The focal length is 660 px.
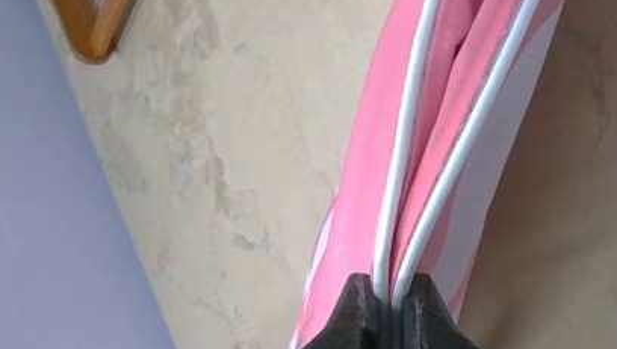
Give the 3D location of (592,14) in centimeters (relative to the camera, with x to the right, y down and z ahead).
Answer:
(12.1, -6.9, 27.1)

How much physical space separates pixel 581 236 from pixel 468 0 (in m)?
0.206

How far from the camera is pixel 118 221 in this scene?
2.899 ft

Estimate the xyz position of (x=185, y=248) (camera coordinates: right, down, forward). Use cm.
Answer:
(-12.7, 7.9, 71.2)

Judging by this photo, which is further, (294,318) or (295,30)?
(294,318)

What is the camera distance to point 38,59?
90.3cm

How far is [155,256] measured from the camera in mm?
789

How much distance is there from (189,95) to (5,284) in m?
0.371

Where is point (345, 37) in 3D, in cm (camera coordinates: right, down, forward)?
(2.4, -8.3, 40.8)

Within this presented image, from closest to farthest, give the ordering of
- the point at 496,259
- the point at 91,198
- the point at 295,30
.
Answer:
the point at 496,259 < the point at 295,30 < the point at 91,198

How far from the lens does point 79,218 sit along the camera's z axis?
0.863 m

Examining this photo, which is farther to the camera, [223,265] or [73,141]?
[73,141]

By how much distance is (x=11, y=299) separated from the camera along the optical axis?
799 mm

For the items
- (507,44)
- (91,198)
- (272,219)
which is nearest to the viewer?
(507,44)

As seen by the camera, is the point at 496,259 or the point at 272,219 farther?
the point at 272,219

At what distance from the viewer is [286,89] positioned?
1.560 feet

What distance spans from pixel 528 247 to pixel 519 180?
3.6cm

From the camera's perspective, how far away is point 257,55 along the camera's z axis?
0.496m

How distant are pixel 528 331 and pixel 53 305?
63.8cm

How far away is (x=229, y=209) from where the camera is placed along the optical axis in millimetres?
601

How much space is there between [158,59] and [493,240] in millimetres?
398

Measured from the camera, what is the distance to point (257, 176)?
21.39 inches
